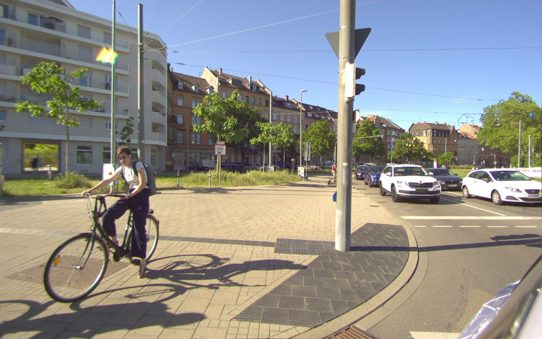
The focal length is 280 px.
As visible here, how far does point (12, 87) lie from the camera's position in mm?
29486

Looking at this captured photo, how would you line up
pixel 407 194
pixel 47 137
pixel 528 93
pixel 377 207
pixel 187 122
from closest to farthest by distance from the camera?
pixel 377 207 < pixel 407 194 < pixel 47 137 < pixel 187 122 < pixel 528 93

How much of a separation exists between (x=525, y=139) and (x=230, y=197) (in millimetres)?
73526

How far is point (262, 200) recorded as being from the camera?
10.6 metres

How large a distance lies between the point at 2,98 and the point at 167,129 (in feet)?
71.0

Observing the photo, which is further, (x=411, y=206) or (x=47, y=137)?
(x=47, y=137)

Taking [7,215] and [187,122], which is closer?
[7,215]

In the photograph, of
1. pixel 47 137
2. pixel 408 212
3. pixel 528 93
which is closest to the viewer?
pixel 408 212

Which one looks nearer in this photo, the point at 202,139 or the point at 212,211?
the point at 212,211

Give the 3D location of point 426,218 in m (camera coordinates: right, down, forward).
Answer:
(4.77, 1.50, 8.39)

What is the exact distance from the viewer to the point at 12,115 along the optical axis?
96.8 ft

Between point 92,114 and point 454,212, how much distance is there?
37.2 m

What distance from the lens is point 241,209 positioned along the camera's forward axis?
867cm

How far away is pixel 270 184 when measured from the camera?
18569 mm

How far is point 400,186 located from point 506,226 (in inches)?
196

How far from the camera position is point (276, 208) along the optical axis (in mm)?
8981

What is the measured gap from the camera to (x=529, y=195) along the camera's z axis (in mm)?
10261

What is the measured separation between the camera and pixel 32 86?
499 inches

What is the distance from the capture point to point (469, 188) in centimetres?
1376

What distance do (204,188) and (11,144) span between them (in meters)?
28.6

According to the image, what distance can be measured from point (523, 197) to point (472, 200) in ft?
6.30

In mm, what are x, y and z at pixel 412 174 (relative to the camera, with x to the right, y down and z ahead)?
(6446, 352, 12478)

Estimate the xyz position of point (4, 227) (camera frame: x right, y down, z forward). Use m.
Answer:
(-5.58, 1.25, 5.95)
